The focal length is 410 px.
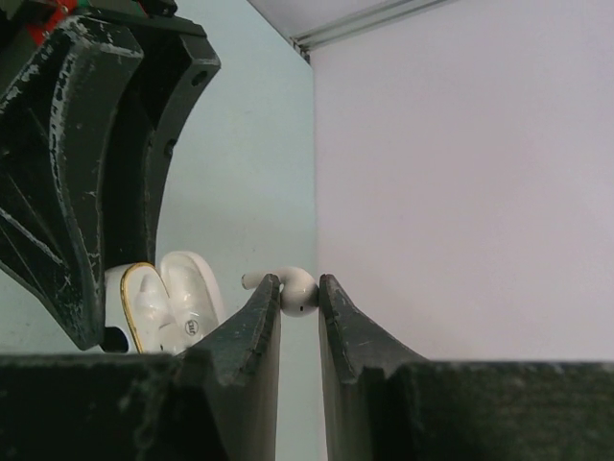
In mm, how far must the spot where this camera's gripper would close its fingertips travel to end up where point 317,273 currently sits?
689

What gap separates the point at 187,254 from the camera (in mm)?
176

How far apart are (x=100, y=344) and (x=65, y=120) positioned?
0.092 metres

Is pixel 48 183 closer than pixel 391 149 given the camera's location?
Yes

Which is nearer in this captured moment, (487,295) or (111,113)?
(111,113)

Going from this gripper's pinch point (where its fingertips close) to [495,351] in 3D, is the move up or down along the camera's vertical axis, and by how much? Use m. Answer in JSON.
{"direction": "down", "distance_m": 0.175}

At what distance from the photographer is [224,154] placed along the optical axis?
0.618 metres

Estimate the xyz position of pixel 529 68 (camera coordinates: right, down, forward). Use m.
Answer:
(0.378, -0.275, 0.702)

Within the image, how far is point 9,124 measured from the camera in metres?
0.124

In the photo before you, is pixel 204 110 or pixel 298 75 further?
pixel 298 75

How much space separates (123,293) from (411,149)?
2.313 ft

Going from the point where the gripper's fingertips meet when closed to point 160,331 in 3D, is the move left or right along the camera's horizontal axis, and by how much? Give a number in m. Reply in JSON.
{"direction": "left", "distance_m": 0.056}

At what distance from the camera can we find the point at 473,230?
709 mm

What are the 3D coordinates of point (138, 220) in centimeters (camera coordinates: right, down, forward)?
(-6.9, -0.4, 16.9)

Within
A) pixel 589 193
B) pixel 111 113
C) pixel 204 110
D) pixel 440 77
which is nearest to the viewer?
pixel 111 113

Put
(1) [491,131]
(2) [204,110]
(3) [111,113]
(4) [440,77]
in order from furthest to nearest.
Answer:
(4) [440,77] > (1) [491,131] > (2) [204,110] > (3) [111,113]

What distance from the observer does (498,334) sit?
665 millimetres

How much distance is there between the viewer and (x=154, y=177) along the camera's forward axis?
0.169m

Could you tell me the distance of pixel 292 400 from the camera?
71.7cm

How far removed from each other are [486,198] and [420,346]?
278 millimetres

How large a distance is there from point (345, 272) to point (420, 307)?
15.8 centimetres

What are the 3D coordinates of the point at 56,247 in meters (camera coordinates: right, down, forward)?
(-0.093, 0.006, 0.151)

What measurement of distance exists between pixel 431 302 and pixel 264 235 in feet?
1.026

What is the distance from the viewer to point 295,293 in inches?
5.58

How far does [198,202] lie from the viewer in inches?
21.96

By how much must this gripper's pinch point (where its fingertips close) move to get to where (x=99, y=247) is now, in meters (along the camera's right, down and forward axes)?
(-0.073, -0.012, 0.000)

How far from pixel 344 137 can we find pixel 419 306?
0.370m
